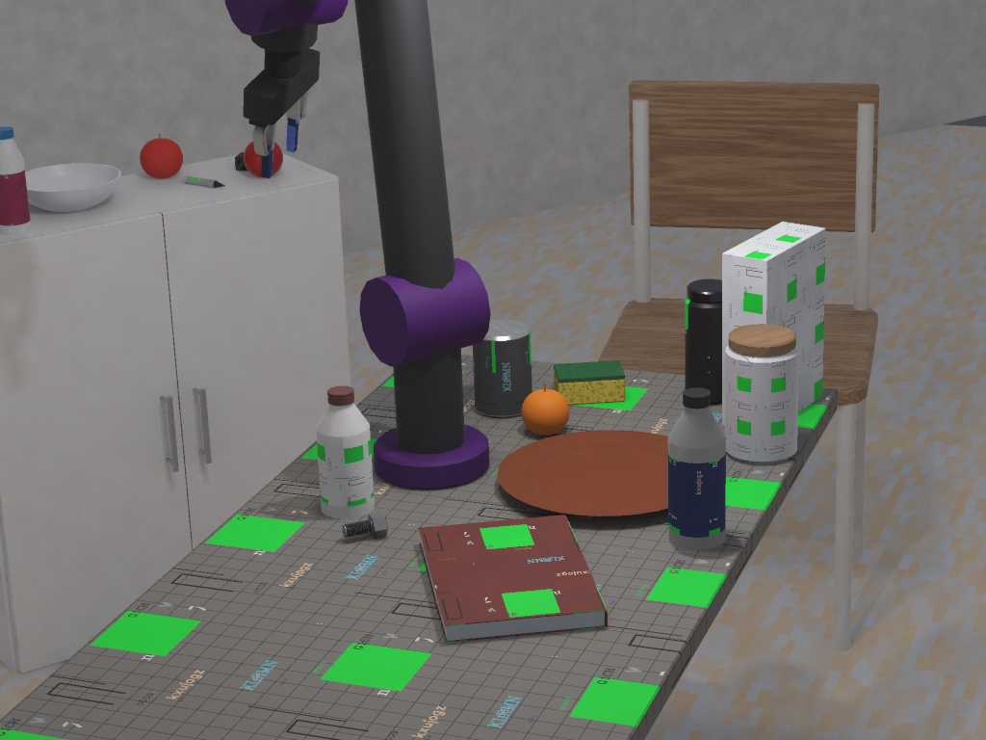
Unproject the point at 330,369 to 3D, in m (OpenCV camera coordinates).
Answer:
(-0.279, -0.001, 3.773)

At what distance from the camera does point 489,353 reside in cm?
275.0

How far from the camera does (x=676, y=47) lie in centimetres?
617.5

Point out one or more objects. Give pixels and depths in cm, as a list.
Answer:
- jar [762,393]: 257.5 cm
- book [510,578]: 229.8 cm

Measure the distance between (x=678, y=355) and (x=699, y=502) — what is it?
48.65 inches

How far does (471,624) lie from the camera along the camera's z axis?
2.208 m

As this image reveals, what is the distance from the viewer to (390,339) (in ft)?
8.311

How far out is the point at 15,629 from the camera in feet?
11.753

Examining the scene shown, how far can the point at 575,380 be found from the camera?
2804 millimetres

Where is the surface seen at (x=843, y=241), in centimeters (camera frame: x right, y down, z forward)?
(91.3, -33.5, 571.0)

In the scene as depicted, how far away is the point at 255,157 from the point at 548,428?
3.786 ft

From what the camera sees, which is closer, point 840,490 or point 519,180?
point 840,490

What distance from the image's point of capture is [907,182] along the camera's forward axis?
6216mm

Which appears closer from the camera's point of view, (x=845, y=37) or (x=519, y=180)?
(x=519, y=180)

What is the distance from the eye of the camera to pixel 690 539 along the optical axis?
94.13 inches

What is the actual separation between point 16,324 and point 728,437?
1314 millimetres

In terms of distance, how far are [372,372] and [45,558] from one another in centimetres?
143.9

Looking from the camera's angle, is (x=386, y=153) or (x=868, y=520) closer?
(x=386, y=153)
